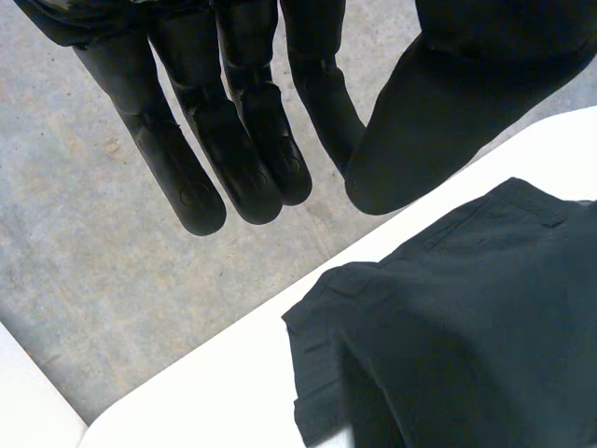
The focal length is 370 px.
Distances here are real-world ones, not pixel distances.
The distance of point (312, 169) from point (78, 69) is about 458 mm.
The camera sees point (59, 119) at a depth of 630 mm.
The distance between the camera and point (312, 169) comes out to 760 mm.
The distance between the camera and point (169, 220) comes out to 690 mm.
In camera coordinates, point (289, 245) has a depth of 759 mm.
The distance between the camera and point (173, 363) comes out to 711 mm.
